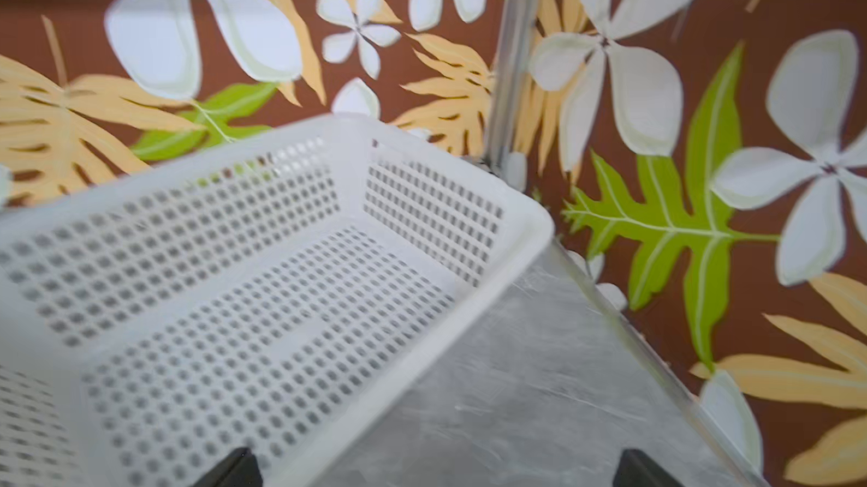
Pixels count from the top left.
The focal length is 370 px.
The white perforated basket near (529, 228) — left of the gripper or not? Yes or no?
No
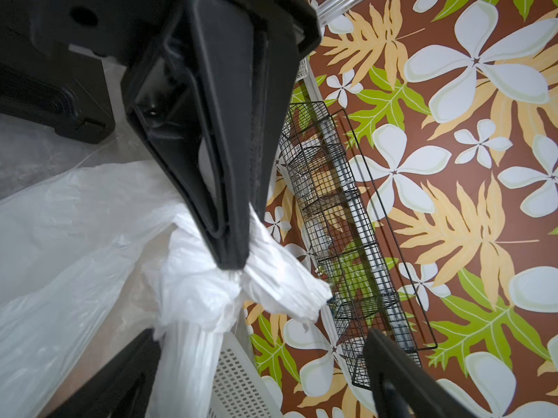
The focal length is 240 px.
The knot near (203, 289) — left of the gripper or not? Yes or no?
Yes
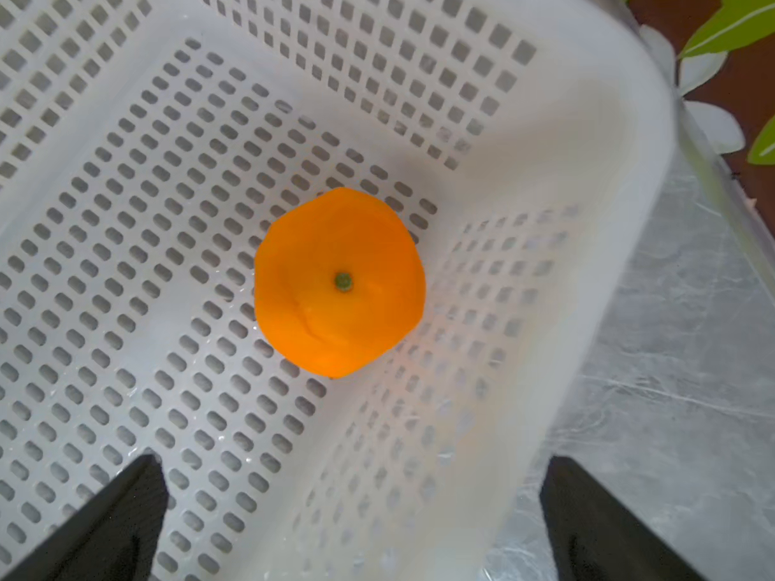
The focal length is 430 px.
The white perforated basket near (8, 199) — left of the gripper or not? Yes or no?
Yes
